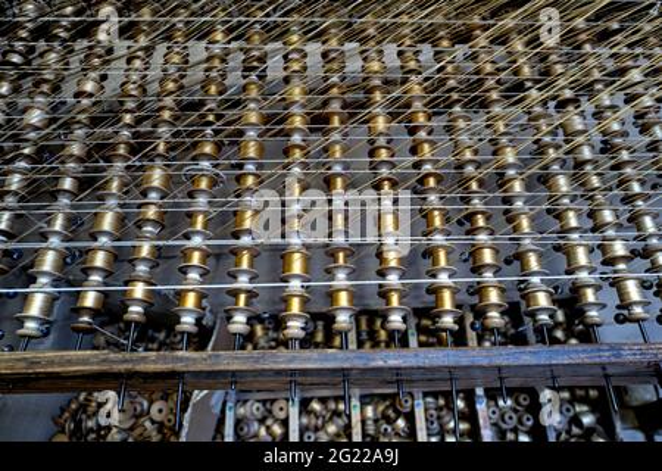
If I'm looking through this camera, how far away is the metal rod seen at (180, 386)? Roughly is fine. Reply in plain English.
The estimated depth of the metal rod seen at (180, 386) from the camera is 37 inches.

